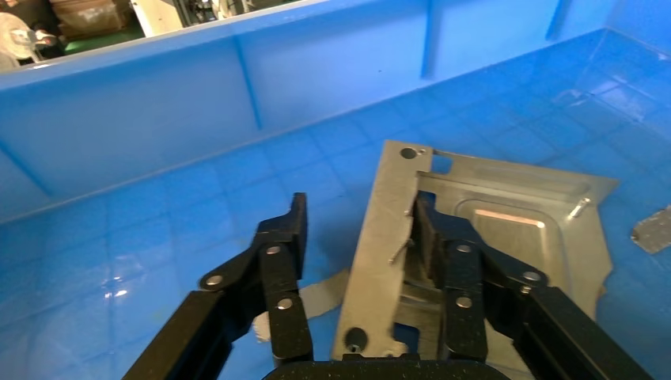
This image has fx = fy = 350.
<question>What's the depth of point (87, 360) in this frame in centimetres?</question>
<answer>roughly 20.2 centimetres</answer>
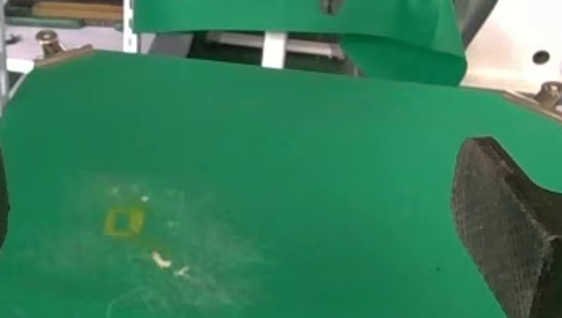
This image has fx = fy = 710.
<question>What's the depth of point (38, 201) in this frame in centimetres?</question>
<answer>roughly 56.8 centimetres</answer>
